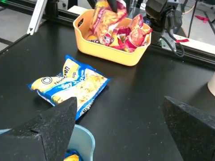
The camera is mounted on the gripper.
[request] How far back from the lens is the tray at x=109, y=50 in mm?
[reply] about 378 mm
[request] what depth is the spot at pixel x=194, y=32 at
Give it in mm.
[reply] about 2645 mm
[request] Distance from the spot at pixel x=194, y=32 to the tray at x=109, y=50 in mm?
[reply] about 2890 mm
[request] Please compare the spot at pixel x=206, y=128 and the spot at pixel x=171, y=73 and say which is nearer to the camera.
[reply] the spot at pixel x=206, y=128
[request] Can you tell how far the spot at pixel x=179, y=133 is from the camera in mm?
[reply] about 85 mm
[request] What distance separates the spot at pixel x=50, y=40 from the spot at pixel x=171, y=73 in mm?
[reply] about 376 mm
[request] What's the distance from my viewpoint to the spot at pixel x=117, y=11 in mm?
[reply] about 337 mm
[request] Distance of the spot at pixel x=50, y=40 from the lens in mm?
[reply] about 439 mm
